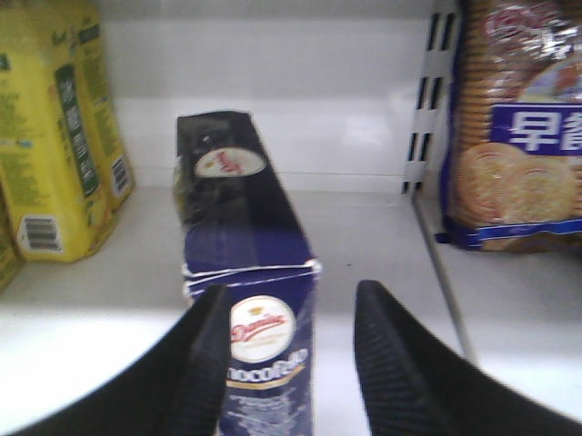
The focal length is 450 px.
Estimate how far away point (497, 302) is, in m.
0.29
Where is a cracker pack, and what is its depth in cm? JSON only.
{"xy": [512, 172], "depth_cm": 30.7}
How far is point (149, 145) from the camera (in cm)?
41.8
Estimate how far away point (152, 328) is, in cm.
27.9
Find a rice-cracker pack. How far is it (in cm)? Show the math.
Position in the image: (245, 244)
Opposite edges: (185, 281), (319, 268)
Apparent size = sqrt((319 - 185)^2 + (281 - 268)^2) = 135 px
Physical size ≈ 4.1 cm
Distance = focal length * physical size / apparent size = 450 * 4.1 / 135 = 13.7 cm
